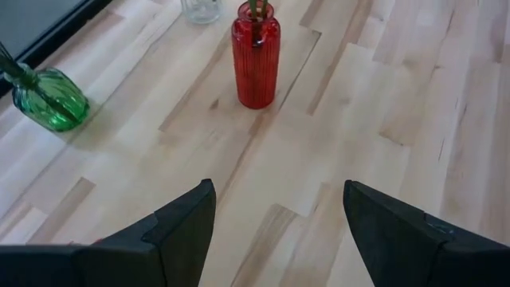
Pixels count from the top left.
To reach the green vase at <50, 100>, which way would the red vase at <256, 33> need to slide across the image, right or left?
left
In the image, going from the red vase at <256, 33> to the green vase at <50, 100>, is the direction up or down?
down
